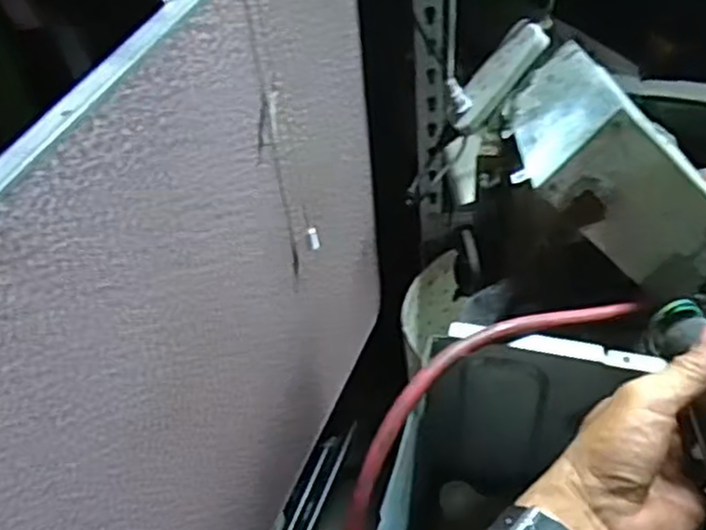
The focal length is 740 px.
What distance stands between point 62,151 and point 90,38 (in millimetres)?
506

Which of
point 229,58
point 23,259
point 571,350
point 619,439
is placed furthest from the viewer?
point 229,58

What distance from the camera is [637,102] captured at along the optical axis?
25.40 inches

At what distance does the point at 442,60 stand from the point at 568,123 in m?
0.417

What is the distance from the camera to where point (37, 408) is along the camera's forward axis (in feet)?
1.439

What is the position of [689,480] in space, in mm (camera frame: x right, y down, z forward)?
(185, 118, 389)

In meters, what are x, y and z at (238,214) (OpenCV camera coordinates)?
(-0.090, -0.040, 0.609)

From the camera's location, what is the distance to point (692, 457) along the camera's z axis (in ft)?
1.305

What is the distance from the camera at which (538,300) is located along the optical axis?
2.000ft

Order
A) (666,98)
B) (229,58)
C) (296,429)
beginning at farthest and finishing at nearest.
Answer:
(296,429)
(666,98)
(229,58)

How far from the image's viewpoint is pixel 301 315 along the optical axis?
79.7 cm

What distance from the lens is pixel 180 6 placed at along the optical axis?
0.498 meters

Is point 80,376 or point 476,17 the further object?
point 476,17

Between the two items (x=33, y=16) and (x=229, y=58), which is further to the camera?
(x=33, y=16)

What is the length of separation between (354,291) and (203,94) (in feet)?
1.518

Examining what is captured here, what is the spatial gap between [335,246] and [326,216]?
6.3 cm

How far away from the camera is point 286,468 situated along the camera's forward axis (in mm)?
858

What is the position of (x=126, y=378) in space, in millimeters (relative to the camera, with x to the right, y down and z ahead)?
(-152, 78, 511)

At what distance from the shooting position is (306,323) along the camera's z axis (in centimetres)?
81.4

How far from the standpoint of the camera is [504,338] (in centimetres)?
46.9

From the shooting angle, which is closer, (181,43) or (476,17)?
(181,43)

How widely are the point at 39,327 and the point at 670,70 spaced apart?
0.803m

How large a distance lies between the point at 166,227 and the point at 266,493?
15.82 inches
